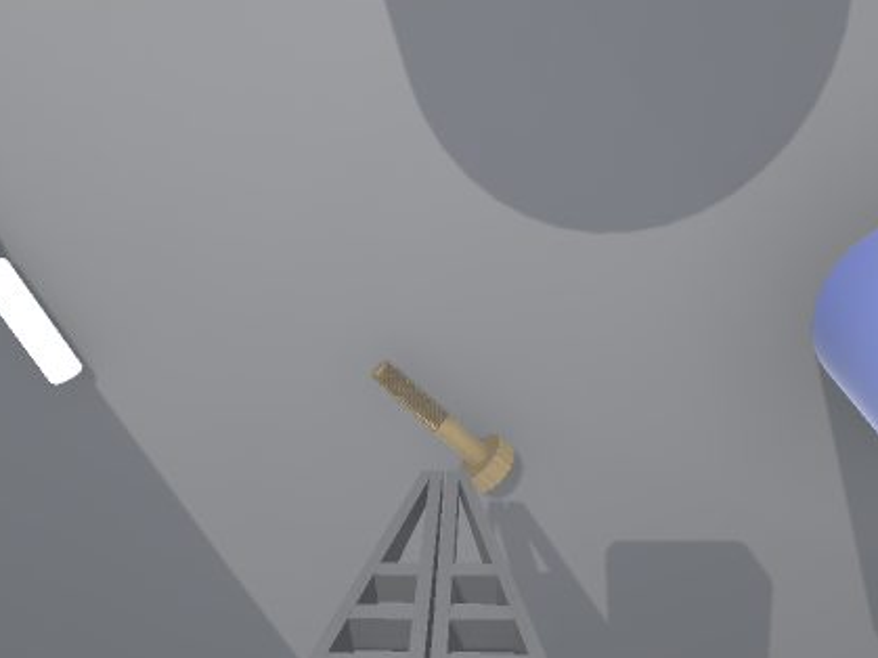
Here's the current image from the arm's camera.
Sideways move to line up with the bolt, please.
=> Right: 6 mm
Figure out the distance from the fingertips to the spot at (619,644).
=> About 116 mm
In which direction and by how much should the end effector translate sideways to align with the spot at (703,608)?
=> Right: 74 mm
